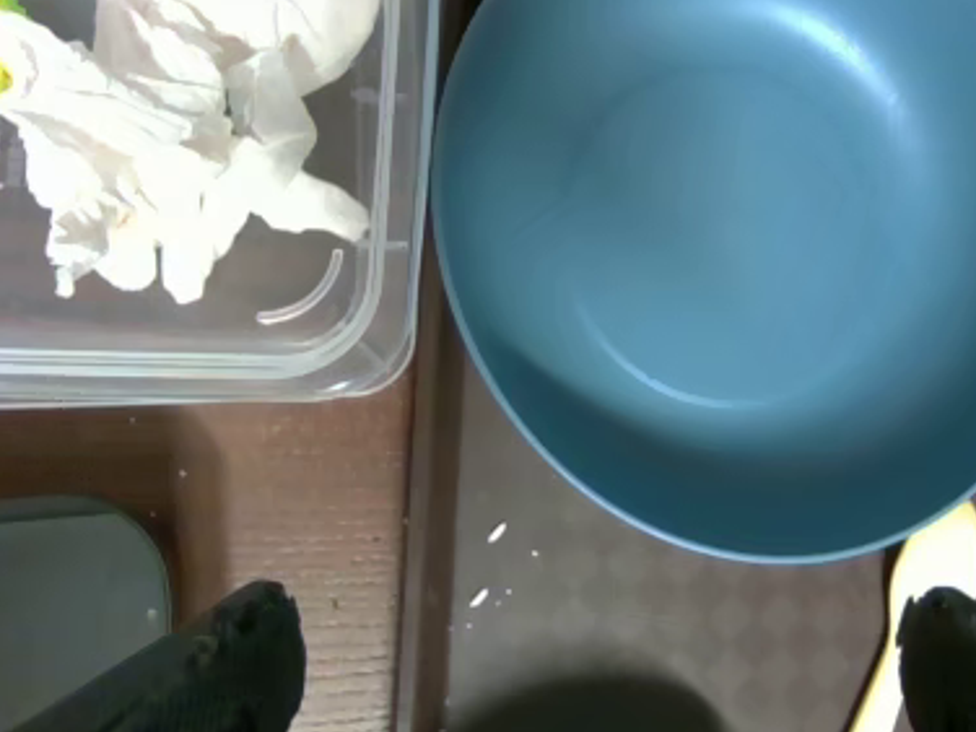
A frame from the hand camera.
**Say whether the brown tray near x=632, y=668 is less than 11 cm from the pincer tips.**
no

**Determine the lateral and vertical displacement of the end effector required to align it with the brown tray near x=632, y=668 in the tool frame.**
right by 1.0 cm, down by 13.9 cm

